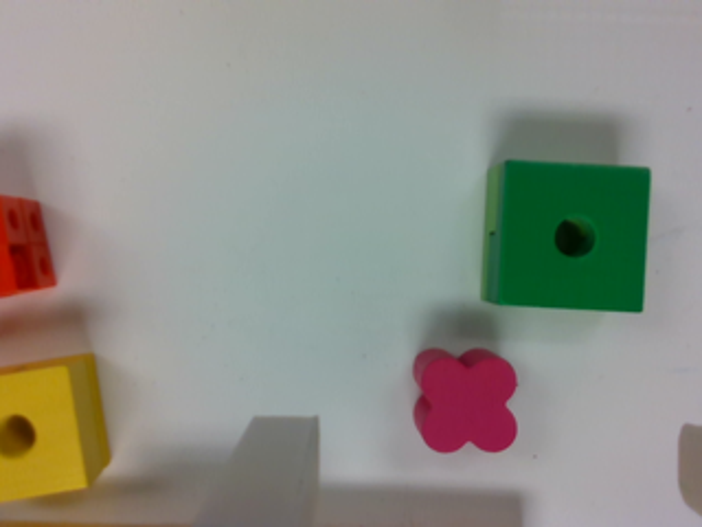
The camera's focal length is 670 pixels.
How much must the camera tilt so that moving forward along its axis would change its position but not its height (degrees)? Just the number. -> 87
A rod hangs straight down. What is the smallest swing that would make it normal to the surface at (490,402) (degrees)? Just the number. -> 0
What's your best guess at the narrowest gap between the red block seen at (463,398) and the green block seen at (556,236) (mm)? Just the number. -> 21
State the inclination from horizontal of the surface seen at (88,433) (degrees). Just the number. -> 88
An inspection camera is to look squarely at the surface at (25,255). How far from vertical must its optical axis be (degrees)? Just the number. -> 88
